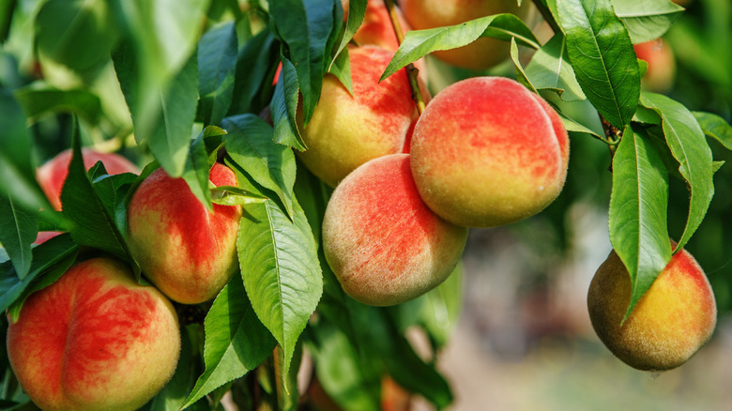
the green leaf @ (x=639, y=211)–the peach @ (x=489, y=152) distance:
7.7 cm
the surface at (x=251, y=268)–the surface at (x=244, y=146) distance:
6.7 cm
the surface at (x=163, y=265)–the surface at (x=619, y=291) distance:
22.8 cm
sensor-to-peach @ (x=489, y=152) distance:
44.7 cm
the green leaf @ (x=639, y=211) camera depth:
45.0 cm
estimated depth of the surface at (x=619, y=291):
48.3 cm
